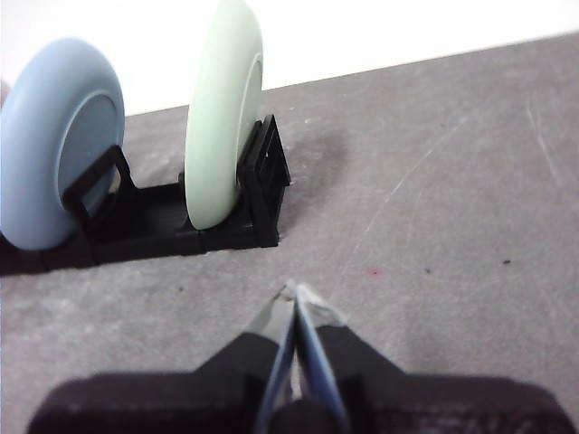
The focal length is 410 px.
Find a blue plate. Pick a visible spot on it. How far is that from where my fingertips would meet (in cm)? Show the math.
Where the fingertips would meet: pixel (296, 294), depth ~ 13.4 cm
Blue plate: pixel (57, 146), depth ~ 32.3 cm
Forward = object depth - fingertip depth = 32.3 - 13.4 = 18.9 cm
Right of the fingertips ~ -18.8 cm
Down from the fingertips ~ -8.1 cm
Straight-line distance = sqrt(forward**2 + right**2 + down**2) = sqrt(18.9**2 + (-18.8)**2 + (-8.1)**2) = 27.9 cm
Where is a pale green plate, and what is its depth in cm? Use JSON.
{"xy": [219, 112], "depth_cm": 27.7}
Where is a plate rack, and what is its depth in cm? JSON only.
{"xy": [164, 221], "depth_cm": 42.7}
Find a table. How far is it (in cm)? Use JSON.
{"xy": [434, 208], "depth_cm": 35.3}
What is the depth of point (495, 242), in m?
0.304
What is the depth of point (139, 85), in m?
0.766
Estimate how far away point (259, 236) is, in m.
0.356
